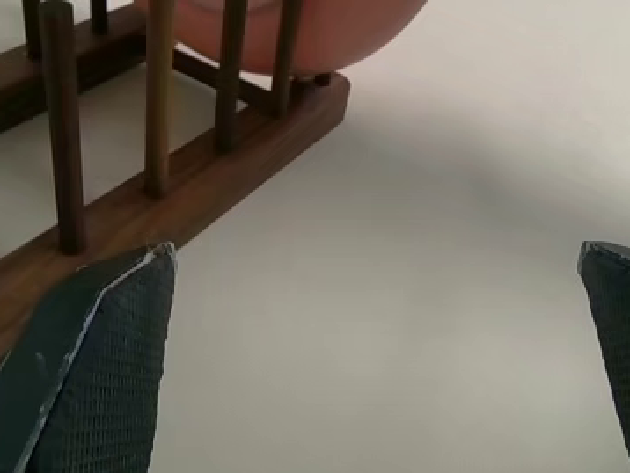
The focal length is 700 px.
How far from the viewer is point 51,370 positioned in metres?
0.066

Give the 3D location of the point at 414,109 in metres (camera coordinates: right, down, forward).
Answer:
(0.049, -0.063, 0.343)

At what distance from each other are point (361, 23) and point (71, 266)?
14.1 centimetres

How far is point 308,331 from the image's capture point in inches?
8.88

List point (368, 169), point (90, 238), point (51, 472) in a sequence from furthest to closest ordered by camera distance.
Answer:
point (368, 169) → point (90, 238) → point (51, 472)

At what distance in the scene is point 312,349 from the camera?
22.0 centimetres

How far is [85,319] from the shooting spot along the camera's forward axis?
0.236 ft

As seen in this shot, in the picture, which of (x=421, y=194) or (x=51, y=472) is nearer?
(x=51, y=472)

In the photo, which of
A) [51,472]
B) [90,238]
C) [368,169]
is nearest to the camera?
[51,472]

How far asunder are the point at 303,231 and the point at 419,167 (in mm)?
72

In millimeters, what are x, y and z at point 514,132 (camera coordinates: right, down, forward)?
(99, -51, 341)

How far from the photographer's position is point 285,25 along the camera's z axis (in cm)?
26.0

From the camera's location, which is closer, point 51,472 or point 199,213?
point 51,472

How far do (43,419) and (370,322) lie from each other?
0.579 ft

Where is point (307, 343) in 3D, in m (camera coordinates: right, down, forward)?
(-0.002, 0.034, 0.221)

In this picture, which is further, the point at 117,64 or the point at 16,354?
the point at 117,64

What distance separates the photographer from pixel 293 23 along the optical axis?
0.259 m

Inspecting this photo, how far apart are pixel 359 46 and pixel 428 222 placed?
0.076 m

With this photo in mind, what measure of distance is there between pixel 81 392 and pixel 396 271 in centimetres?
19.3

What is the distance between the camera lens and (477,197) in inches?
11.67

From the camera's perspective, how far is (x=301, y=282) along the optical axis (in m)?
0.244

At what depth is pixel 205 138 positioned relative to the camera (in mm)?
268

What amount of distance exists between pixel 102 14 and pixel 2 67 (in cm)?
5.3
